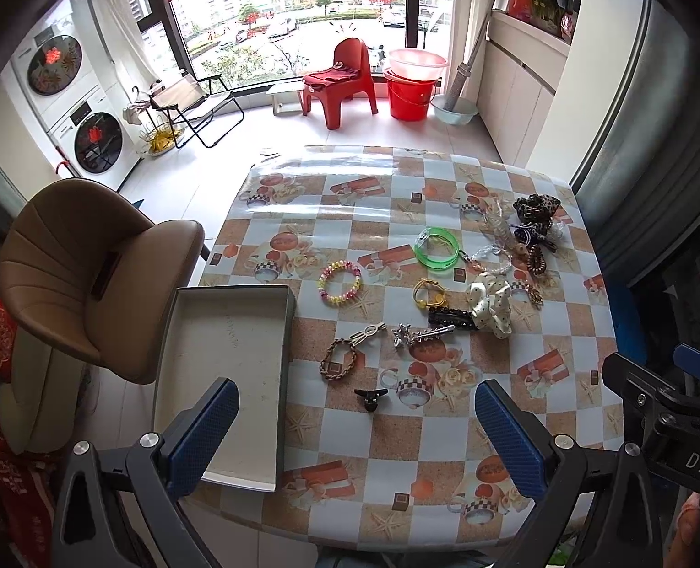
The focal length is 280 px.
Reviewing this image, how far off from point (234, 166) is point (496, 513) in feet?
6.136

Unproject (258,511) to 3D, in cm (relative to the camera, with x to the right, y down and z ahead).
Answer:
(-12.8, 30.8, 27.9)

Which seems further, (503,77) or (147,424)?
(503,77)

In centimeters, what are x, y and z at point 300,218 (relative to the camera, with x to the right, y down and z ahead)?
(-9.3, -12.3, 51.4)

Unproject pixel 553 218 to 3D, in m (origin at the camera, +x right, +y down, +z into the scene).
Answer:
(0.434, -0.147, 0.479)

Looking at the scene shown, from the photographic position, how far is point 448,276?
436 millimetres

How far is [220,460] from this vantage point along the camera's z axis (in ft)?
1.033

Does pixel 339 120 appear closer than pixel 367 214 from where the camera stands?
No

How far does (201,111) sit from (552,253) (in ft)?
7.032

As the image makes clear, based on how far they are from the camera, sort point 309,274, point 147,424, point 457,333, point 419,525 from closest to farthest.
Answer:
1. point 419,525
2. point 457,333
3. point 309,274
4. point 147,424

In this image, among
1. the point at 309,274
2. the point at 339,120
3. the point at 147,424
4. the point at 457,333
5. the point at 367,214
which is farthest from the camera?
the point at 339,120

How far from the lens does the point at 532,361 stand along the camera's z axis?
1.172 feet

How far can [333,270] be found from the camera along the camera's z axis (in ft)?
1.493

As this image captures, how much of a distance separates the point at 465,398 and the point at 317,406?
205 mm

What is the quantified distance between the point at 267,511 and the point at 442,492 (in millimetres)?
239

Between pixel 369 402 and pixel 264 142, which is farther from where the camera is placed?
pixel 264 142

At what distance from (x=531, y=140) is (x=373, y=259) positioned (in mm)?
1061

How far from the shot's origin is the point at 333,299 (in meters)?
0.426

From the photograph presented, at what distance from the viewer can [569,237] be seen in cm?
46.0

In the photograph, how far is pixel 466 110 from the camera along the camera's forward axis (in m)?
1.516

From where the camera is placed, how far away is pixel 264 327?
1.343 feet

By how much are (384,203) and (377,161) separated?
122mm

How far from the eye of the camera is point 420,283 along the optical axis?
425 millimetres
